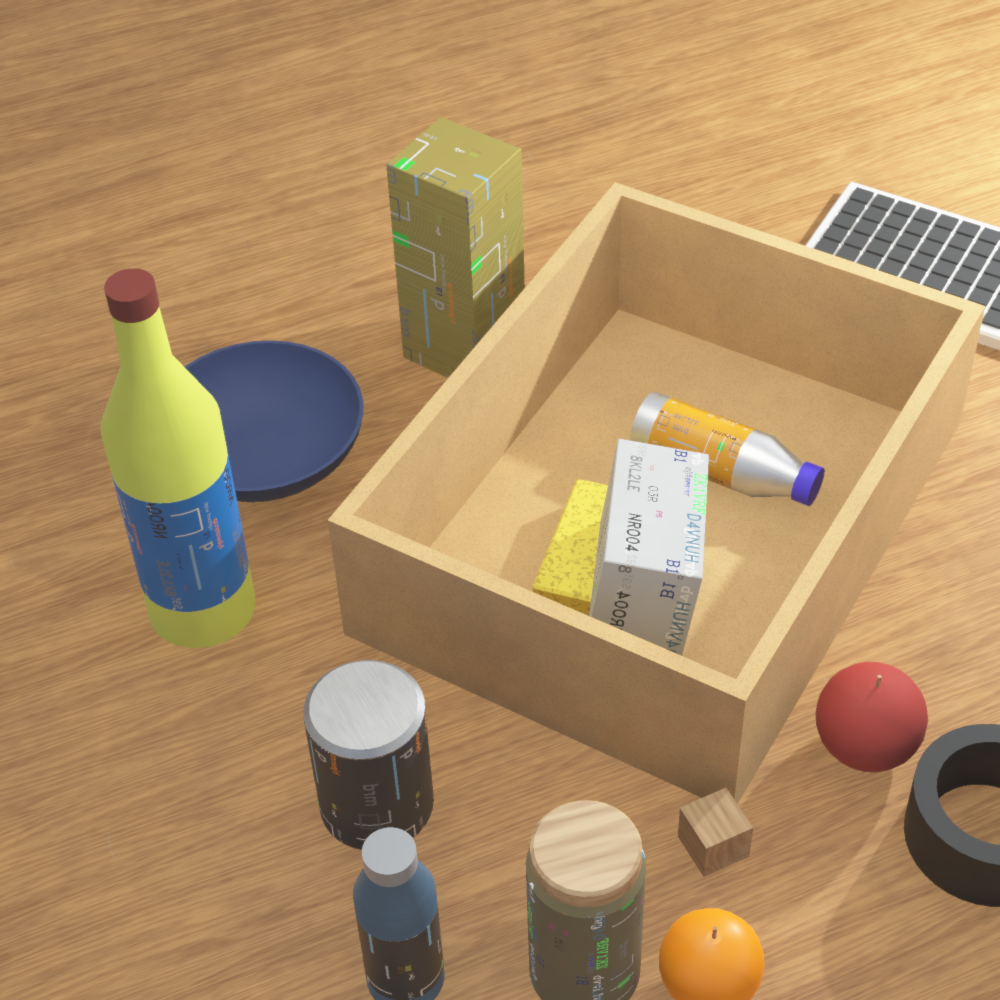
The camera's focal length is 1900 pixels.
Q: Which is closer to the camera if you compare the point at (423,590) and the bottle at (398,920)?
A: bottle at (398,920)
Q: Which is closer to the camera if you compare the cube at (715,832) and the point at (881,64)?
A: cube at (715,832)
Q: Which is closer to the camera if you compare the point at (893,63) and the point at (378,677)?
A: point at (378,677)
Q: Which is closer to the camera if you compare the point at (670,211) and the can at (369,751)?
A: can at (369,751)
Q: How far back from the lens is the point at (326,911), in mm? Roughly is fine.
A: 1182
Q: Find the depth of the point at (986,922). Use mm. Roughly is fine.
A: 1164
